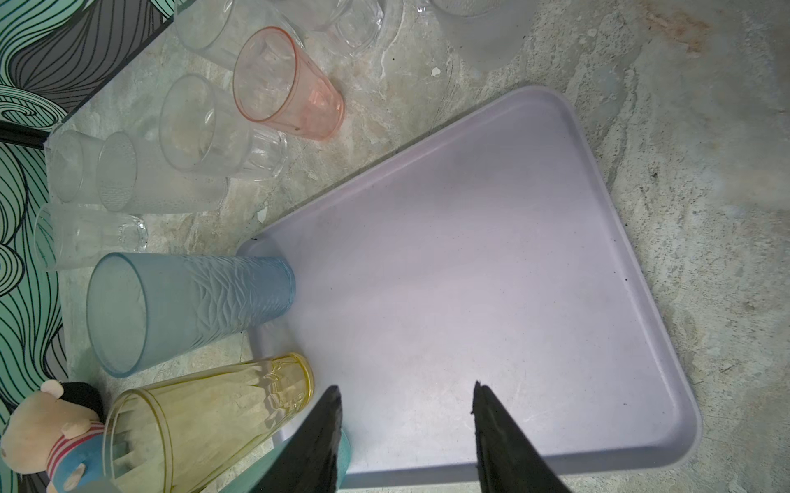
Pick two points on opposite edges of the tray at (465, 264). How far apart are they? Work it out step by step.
True size ≈ 31.2 cm
Edge pixels: (317, 393), (636, 260)
Size in pixels = sqrt((636 - 317)^2 + (393 - 260)^2) = 346 px
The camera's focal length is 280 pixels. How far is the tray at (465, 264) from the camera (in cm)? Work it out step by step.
Depth = focal length * true size / size in pixels = 280 * 31.2 / 346 = 25.2 cm
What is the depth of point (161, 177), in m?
0.285
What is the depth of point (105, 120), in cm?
48.0
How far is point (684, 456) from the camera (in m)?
0.180
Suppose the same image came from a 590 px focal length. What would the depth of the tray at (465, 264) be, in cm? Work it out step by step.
Depth = focal length * true size / size in pixels = 590 * 31.2 / 346 = 53.2 cm
